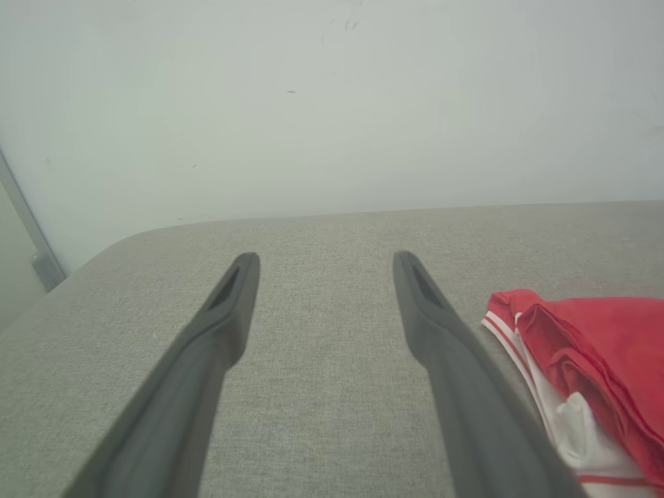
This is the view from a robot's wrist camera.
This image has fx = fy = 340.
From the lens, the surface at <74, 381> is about 0.27 meters away.
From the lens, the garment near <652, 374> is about 0.18 meters away.
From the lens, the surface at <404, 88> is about 0.56 meters away.
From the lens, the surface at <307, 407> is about 0.23 meters away.
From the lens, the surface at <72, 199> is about 0.72 meters away.
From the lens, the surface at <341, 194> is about 0.66 meters away.
